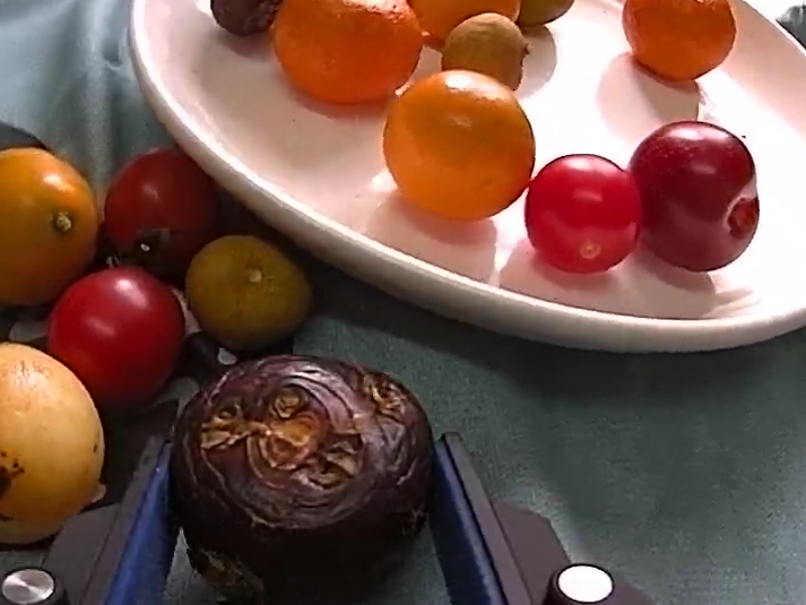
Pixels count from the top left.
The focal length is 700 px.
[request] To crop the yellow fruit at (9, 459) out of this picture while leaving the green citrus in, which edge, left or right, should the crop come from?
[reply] Left
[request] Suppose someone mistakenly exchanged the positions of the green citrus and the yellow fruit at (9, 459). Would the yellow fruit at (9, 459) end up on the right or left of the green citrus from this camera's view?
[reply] Right
